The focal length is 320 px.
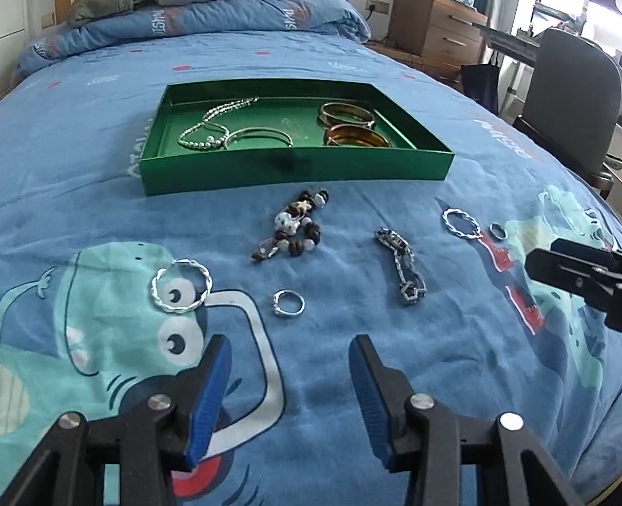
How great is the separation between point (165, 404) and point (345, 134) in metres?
0.327

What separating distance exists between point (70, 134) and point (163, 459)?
44.1cm

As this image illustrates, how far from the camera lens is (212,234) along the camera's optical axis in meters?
0.220

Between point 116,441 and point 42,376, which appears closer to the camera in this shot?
point 116,441

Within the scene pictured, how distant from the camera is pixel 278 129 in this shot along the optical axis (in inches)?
13.23

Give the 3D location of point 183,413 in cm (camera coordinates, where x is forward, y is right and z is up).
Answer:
(6.9, -3.2, -4.1)

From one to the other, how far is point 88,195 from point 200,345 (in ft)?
0.601

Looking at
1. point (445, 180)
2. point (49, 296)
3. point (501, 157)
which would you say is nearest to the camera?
point (49, 296)

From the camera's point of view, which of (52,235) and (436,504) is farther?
(52,235)

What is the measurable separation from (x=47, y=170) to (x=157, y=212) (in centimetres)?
18.4

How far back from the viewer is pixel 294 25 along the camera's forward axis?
1.093m

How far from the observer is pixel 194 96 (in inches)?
14.71

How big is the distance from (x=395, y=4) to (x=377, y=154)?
203.7 cm

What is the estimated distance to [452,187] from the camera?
0.308m

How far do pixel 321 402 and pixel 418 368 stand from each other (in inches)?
2.46

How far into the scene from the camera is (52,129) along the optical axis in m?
0.327

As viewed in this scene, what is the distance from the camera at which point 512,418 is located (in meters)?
0.064

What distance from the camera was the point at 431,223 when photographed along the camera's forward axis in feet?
0.852

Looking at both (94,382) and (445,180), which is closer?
(94,382)

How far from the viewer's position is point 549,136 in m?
0.879

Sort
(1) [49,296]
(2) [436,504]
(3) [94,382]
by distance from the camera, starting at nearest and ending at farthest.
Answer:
(2) [436,504] < (3) [94,382] < (1) [49,296]

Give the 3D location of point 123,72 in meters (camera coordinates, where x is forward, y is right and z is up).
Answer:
(0.531, -0.414, 0.413)

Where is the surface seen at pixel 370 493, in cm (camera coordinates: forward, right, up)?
(12.3, 3.2, -12.1)
